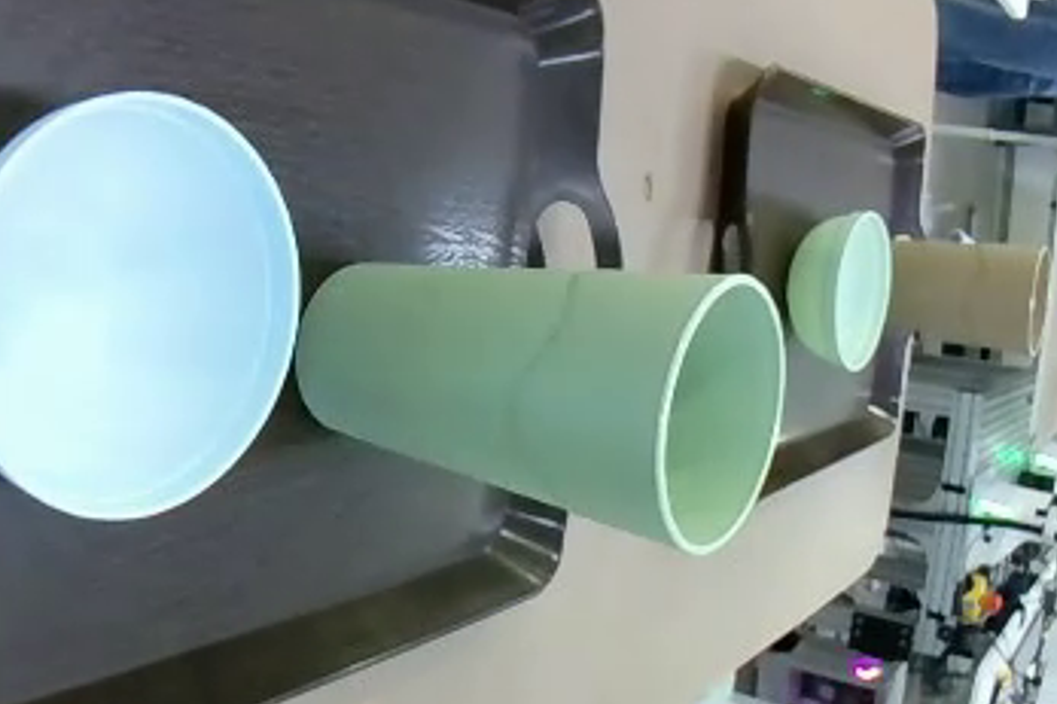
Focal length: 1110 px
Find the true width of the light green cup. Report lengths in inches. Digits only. 2.9
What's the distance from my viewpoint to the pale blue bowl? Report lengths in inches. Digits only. 12.4
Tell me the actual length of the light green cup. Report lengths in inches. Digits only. 7.0
